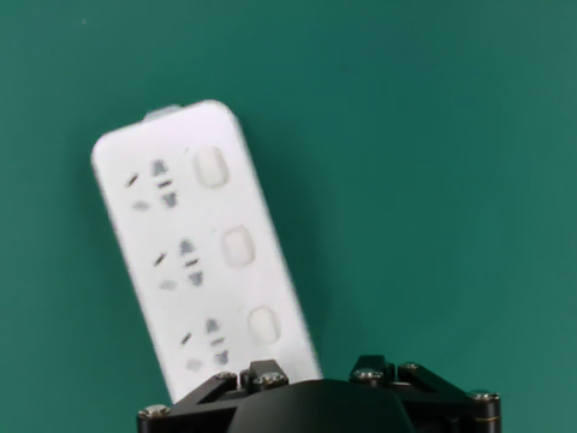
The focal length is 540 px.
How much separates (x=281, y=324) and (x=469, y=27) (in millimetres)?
195

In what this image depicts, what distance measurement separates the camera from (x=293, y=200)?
0.308m

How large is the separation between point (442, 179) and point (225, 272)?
133 mm

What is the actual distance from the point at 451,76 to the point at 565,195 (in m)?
0.095

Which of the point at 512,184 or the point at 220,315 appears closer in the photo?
the point at 220,315

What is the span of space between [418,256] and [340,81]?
0.358 feet

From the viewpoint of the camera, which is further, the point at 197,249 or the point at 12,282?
the point at 12,282

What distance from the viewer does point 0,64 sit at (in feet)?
1.026

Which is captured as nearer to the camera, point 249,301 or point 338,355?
point 249,301

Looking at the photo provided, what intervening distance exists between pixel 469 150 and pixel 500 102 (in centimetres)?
3.2

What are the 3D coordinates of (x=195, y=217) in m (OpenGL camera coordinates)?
(-0.047, 0.000, -0.280)

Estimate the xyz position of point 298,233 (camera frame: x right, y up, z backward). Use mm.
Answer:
(6, -10, -308)

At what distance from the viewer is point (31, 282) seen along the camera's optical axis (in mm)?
314

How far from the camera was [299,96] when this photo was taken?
308 millimetres

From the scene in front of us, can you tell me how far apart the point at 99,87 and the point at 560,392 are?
31.4cm

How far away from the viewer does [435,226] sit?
30.6cm

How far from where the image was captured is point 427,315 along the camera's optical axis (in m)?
0.306

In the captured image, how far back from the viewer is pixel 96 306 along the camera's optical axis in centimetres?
31.2

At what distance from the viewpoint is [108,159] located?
0.280 metres

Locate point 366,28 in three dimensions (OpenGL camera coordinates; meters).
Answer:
(0.044, 0.106, -0.306)

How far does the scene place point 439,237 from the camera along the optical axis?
30.6 cm
